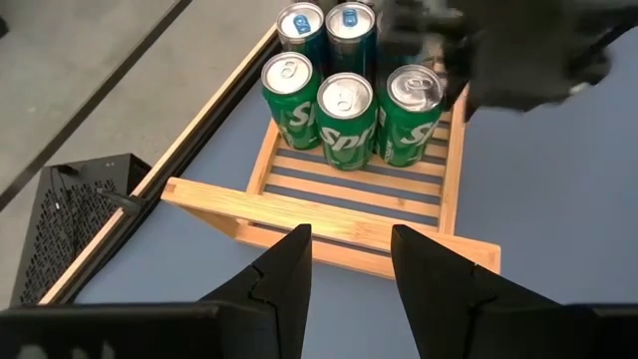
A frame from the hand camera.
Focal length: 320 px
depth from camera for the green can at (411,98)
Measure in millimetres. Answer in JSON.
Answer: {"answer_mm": 309}
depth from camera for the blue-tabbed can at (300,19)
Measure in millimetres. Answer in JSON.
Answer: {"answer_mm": 350}
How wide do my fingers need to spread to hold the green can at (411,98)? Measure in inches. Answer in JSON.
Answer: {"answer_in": 2.4}
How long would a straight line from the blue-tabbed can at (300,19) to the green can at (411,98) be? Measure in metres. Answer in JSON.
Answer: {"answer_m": 0.151}
